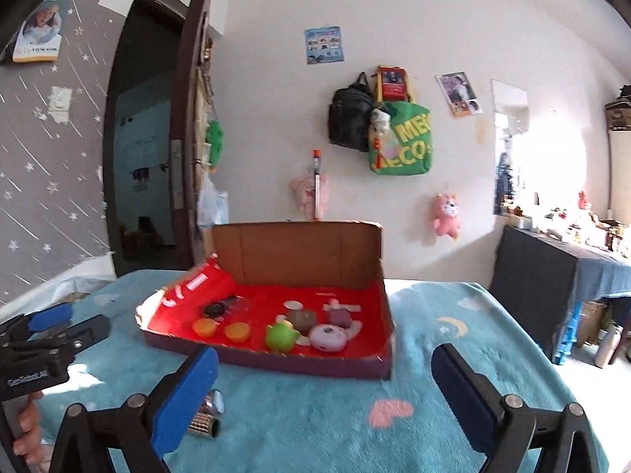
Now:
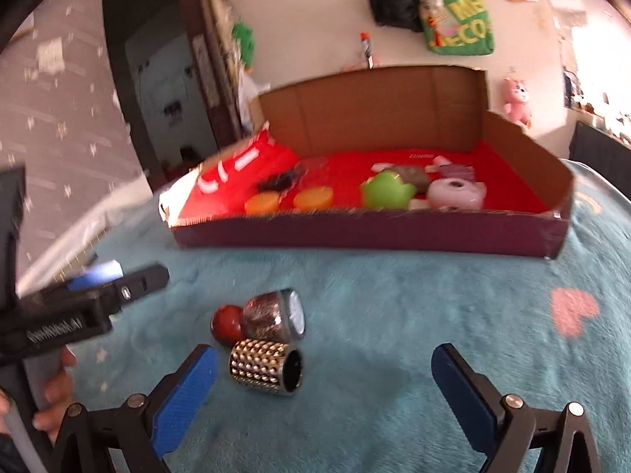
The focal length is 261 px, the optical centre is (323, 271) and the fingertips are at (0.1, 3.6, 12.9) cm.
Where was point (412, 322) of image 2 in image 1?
[279, 413]
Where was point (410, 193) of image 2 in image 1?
[295, 337]
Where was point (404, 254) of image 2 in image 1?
[286, 375]
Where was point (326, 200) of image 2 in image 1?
[244, 335]
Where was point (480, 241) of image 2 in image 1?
[330, 371]
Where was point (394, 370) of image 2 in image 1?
[266, 435]
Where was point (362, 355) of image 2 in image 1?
[251, 427]
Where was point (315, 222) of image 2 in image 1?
[234, 353]
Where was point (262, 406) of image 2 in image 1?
[200, 444]
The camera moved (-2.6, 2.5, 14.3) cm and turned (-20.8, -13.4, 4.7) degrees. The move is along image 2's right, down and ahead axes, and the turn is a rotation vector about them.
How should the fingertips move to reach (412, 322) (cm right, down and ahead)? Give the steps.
Match in image 1: (279, 413)
Lens distortion: too large to triangulate
Estimated depth ≈ 13.7 cm
Right of the camera ≈ 4.9 cm
Down from the camera ≈ 2.8 cm
From the fingertips = (right, down, depth) − fingertips = (4.9, 2.8, 13.7) − (0.1, 3.6, 12.9) = (4.8, -0.8, 0.8) cm
Between the fingers? maybe
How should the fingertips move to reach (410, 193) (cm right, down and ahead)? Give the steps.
Match in image 1: (295, 337)
Lens distortion: too large to triangulate
Estimated depth ≈ 20.0 cm
Right of the camera ≈ 7.1 cm
Down from the camera ≈ -6.5 cm
From the fingertips = (right, down, depth) − fingertips = (7.1, -6.5, 20.0) − (0.1, 3.6, 12.9) = (7.0, -10.1, 7.1) cm
Between the fingers? no
